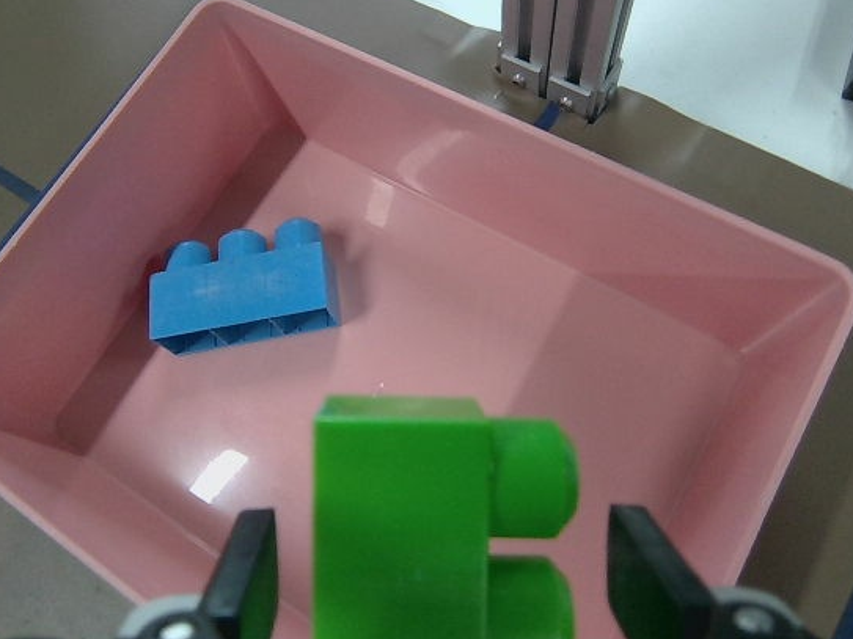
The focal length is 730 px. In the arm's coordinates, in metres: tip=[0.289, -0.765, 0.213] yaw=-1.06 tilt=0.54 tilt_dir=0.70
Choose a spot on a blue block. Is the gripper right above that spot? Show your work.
Blue block: at (259, 292)
Going straight down, the gripper lands at: (440, 541)
Error right in the image ≈ -0.097 m
Error up in the image ≈ 0.134 m
Image right, in the arm's axes = (cos(yaw), sin(yaw)) = (cos(-1.06), sin(-1.06)) = (0.489, -0.872)
Image up, in the arm's axes = (-sin(yaw), cos(yaw)) = (0.872, 0.489)
Move = error right × image right + error up × image up = -0.097 × (0.489, -0.872) + 0.134 × (0.872, 0.489) = (0.069, 0.150) m
Goal = tip + move = (0.289, -0.765) + (0.069, 0.150) = (0.358, -0.615) m
Distance to move = √(0.069² + 0.150²) = 0.165 m
Lined up (within 0.02 m)? 0.165 ≥ 0.02, so no
